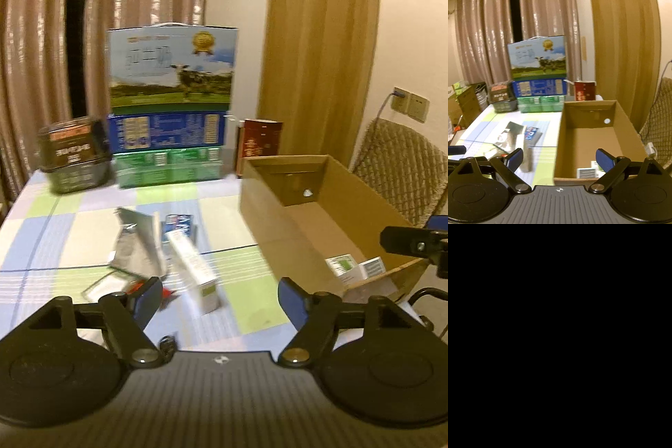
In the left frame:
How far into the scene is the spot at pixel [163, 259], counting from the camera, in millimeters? I'd say 424 millimeters.
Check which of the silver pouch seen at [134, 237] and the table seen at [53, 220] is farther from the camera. It's the table.
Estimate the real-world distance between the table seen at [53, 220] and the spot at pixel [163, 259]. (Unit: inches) It's about 11.3 inches.
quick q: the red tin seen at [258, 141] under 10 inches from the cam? no
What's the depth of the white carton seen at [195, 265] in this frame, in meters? 0.335 meters.
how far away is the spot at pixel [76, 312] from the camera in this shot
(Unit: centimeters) Approximately 7.6 centimeters.
